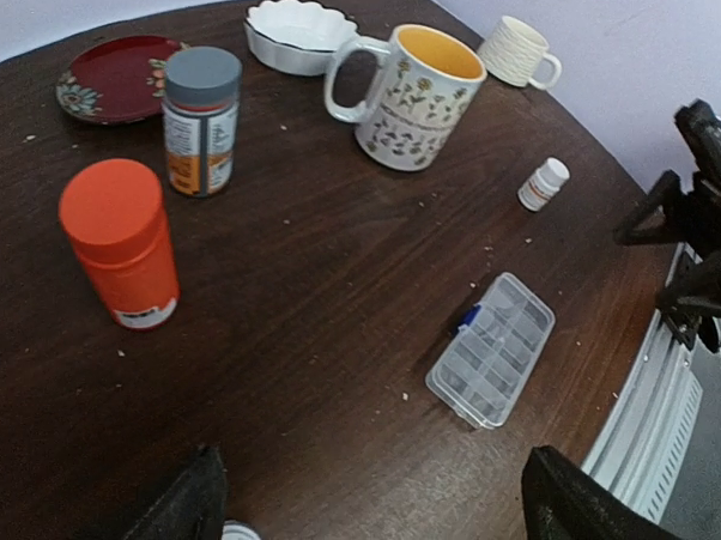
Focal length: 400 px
How far should you strafe to line up with the flowered mug at <428, 78>? Tell me briefly. 4.1 centimeters to the right.
What's the horizontal offset of the small white bottle at <543, 186> from the tool tip in this view? Tell me briefly. Maybe 17.9 centimeters to the right.
Which way, up or down in its own camera frame, should the end effector shift to point directly at the flowered mug at <428, 78>? Tell me briefly. Up.
Estimate how much forward motion is left before the fingertips come level with the flowered mug at <428, 78>. Tell me briefly. Close to 26.4 centimeters.
By how much should the gripper move forward to bring its tips level with the small white bottle at <543, 186>? Tell me briefly. 33.8 centimeters from the fingertips.
